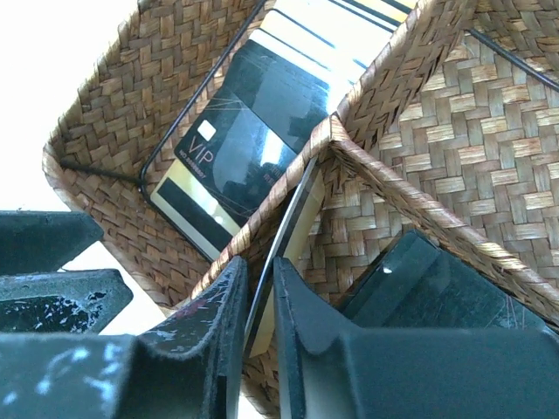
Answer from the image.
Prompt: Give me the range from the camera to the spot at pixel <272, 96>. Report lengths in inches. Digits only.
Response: 8.4

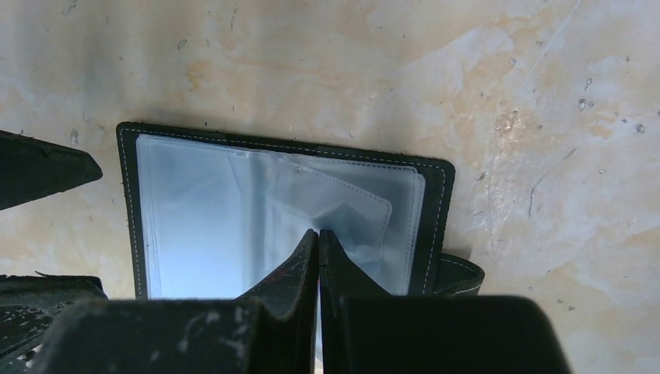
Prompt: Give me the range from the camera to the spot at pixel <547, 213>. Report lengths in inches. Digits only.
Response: 5.3

